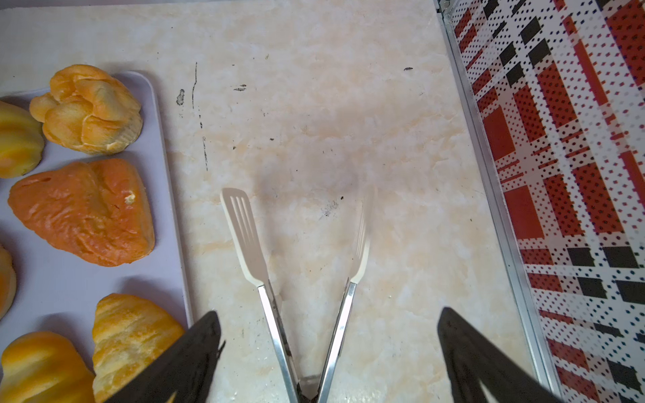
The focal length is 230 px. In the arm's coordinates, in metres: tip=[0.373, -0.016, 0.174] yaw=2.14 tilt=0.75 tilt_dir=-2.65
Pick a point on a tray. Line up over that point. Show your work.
Tray: at (63, 284)
Spot straight below the gripper: (313, 289)
Offset right in the image ≈ -0.258 m
Offset up in the image ≈ 0.007 m
Image right, in the arm's axes = (cos(yaw), sin(yaw)) = (cos(2.14), sin(2.14)) = (-0.539, 0.842)
Image up, in the arm's axes = (-sin(yaw), cos(yaw)) = (-0.842, -0.539)
Move = offset right · image right + offset up · image up = -0.258 · (-0.539, 0.842) + 0.007 · (-0.842, -0.539) = (0.133, -0.221) m
Target = tip + move = (0.373, -0.016) + (0.133, -0.221) = (0.506, -0.237) m
Length of the move = √(0.133² + (-0.221)²) = 0.258 m
Lined up before the move (within 0.02 m)? 0.258 ≥ 0.02, so no
